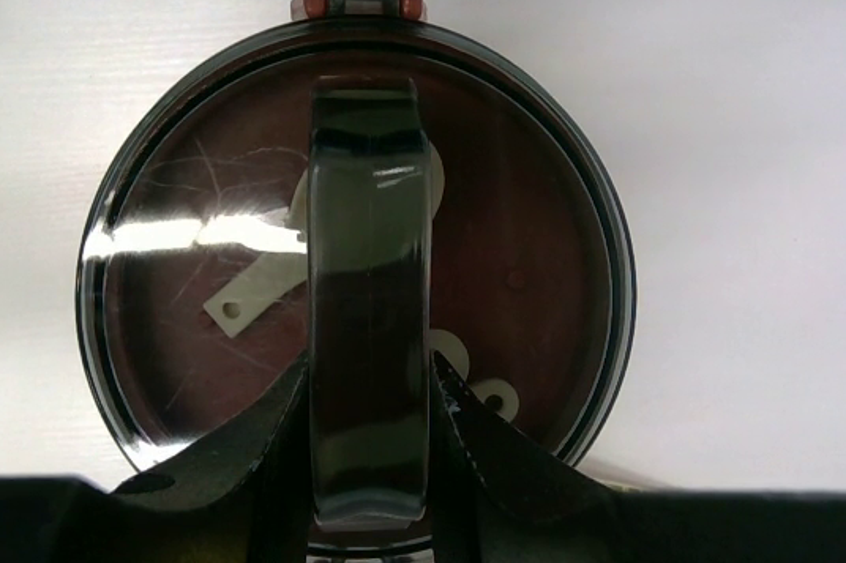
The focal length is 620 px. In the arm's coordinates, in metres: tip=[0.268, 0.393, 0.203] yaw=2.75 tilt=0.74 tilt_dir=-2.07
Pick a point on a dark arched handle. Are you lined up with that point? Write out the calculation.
Dark arched handle: at (370, 169)
Where the gripper would land if it went straight down: (369, 361)
Offset right in the image ≈ -0.002 m
Offset up in the image ≈ 0.045 m
Image right, in the arm's axes = (cos(yaw), sin(yaw)) = (cos(2.75), sin(2.75)) = (-0.924, 0.382)
Image up, in the arm's axes = (-sin(yaw), cos(yaw)) = (-0.382, -0.924)
Move = offset right · image right + offset up · image up = -0.002 · (-0.924, 0.382) + 0.045 · (-0.382, -0.924) = (-0.015, -0.042) m
New position = tip + move = (0.268, 0.393) + (-0.015, -0.042) = (0.253, 0.351) m
Distance to move = √((-0.015)² + (-0.042)²) = 0.045 m
Lined up (within 0.02 m)? 0.045 ≥ 0.02, so no
